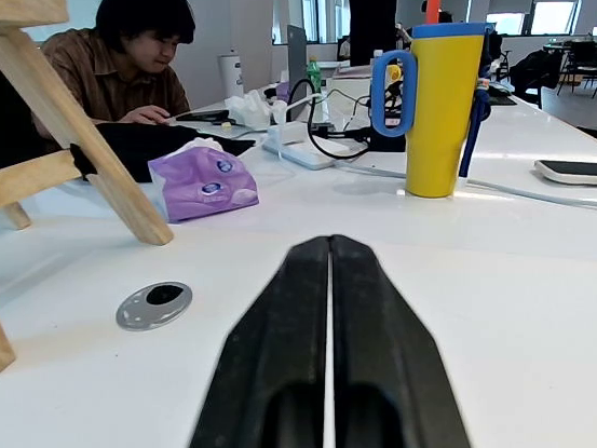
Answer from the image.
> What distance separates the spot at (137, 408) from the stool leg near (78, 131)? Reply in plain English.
Around 233 millimetres.
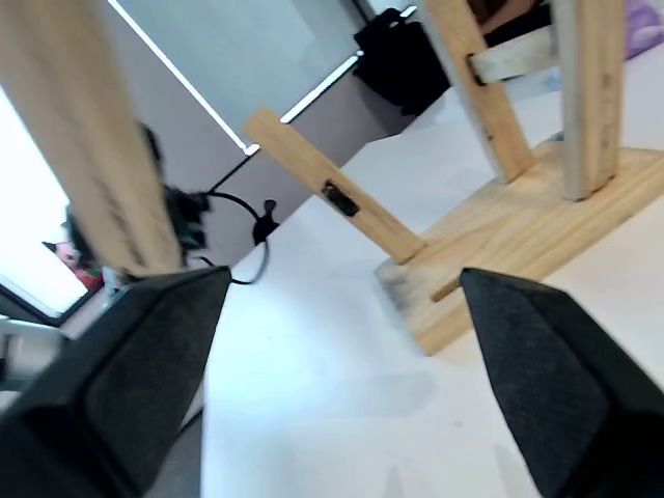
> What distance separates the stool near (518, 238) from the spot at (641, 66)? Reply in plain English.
Around 335 millimetres.
